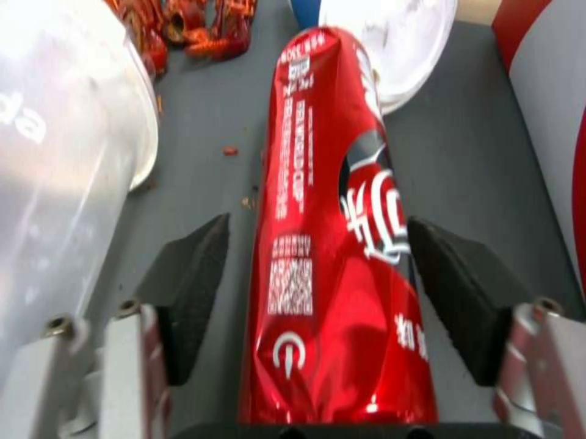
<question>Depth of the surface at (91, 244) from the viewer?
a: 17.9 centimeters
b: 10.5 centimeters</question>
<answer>b</answer>
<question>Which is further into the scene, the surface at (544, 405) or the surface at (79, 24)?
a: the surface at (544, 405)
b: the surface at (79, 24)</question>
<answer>b</answer>
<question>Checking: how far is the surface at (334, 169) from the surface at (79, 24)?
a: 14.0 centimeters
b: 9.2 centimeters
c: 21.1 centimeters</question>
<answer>b</answer>
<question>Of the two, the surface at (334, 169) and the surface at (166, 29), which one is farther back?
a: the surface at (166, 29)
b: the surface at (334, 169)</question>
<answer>a</answer>
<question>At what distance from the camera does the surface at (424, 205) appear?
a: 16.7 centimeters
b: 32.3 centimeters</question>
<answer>a</answer>
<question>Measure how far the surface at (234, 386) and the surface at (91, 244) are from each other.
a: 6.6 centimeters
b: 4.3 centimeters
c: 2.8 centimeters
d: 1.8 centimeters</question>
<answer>a</answer>
